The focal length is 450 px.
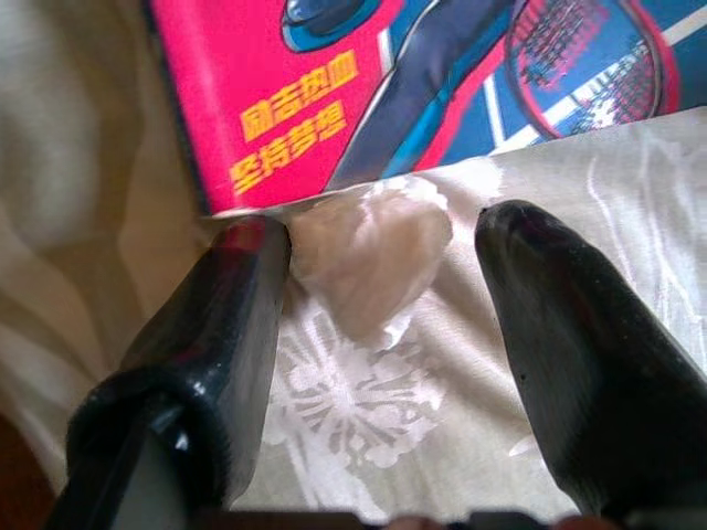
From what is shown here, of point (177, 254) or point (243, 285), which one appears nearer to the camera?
point (243, 285)

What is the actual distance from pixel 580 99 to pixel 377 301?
7.1cm

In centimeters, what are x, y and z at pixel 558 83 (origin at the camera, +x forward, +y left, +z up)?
(10.7, -4.9, 4.3)

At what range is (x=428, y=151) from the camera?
10.1cm

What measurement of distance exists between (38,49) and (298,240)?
6.3cm

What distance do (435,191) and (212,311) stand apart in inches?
2.39

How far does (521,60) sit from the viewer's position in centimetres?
10.2

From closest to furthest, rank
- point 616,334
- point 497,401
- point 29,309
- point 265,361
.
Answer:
1. point 616,334
2. point 265,361
3. point 29,309
4. point 497,401

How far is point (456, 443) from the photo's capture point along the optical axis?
13.5 centimetres

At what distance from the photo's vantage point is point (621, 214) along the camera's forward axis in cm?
12.9

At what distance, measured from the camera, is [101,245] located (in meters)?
0.102

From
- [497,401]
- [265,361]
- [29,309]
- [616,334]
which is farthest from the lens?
[497,401]

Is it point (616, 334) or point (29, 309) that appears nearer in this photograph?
point (616, 334)

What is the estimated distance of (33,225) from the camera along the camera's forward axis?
0.329 feet

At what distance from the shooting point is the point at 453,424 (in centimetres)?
13.2

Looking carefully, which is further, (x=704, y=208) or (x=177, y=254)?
(x=704, y=208)

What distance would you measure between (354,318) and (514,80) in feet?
0.222

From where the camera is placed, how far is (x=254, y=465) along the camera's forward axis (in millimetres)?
78

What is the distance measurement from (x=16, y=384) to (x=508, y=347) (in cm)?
12.0

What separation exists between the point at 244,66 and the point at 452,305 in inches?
2.93

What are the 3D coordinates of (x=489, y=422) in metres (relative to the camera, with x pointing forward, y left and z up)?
(0.135, -0.041, -0.049)

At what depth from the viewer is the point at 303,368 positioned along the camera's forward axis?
0.382 feet

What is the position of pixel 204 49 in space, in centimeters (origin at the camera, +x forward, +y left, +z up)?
(8.2, 2.8, 3.9)
